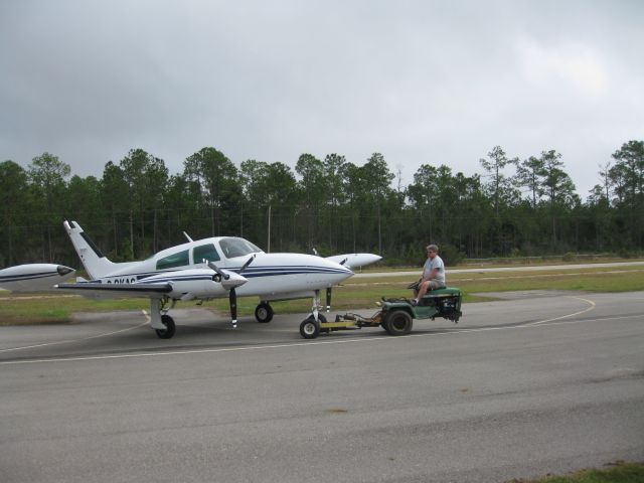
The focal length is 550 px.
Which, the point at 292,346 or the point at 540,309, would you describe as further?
the point at 540,309

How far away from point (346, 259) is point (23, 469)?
45.5 ft

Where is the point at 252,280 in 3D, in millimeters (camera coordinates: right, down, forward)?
(-1898, 1052, 14859)

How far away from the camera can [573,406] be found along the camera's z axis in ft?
21.9

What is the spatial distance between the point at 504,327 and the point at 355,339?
4.02m

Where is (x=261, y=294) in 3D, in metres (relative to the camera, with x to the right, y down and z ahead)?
(-1.67, 1.45, 14.98)

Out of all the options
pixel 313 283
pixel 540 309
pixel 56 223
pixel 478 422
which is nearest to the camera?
pixel 478 422

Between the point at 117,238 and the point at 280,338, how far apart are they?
60.6 m

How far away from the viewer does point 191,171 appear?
77.1 meters

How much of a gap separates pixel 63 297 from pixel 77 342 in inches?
685

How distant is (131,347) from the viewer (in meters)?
12.7

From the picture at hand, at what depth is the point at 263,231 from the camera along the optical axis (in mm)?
70812

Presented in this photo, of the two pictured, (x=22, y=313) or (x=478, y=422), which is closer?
(x=478, y=422)

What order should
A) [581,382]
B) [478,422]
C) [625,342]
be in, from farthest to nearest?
1. [625,342]
2. [581,382]
3. [478,422]

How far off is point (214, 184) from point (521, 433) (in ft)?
243

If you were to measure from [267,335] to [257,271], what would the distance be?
6.17ft

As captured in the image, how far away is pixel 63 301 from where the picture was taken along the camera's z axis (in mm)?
26188

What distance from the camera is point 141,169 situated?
73688 millimetres

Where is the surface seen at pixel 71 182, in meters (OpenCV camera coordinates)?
(-33.35, -7.85, 73.00)

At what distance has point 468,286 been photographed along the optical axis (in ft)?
96.8

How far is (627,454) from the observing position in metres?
5.08

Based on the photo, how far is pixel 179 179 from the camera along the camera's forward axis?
75812 millimetres

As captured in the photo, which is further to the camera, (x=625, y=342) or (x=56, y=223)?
(x=56, y=223)
